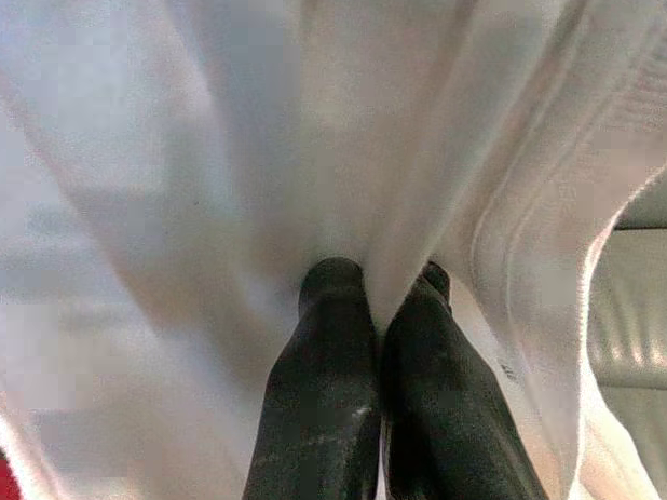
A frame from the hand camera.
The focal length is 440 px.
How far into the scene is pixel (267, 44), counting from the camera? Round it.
7 cm
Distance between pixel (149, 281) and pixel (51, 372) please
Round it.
3 cm
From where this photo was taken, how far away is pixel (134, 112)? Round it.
7 cm
